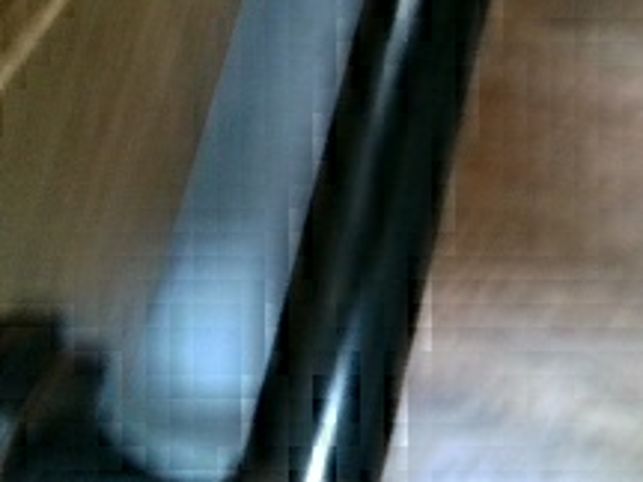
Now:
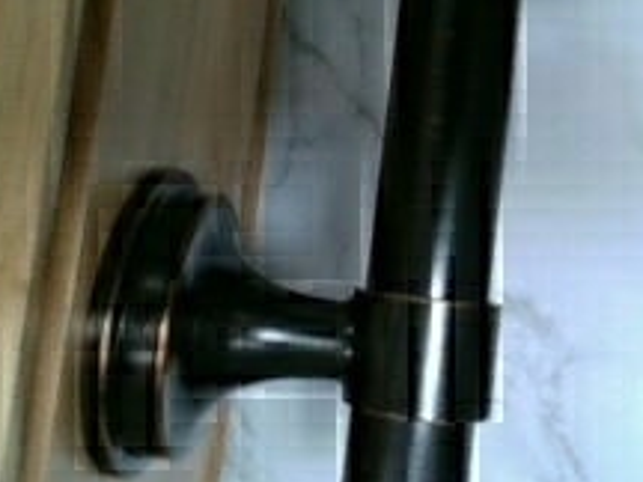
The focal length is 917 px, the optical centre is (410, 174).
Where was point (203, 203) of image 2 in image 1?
on the gripper
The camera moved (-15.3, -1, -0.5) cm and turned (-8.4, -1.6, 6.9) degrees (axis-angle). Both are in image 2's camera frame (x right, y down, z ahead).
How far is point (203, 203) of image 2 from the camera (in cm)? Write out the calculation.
In image 1: it moves with the camera, so can't triangulate
Depth ~ 12.6 cm
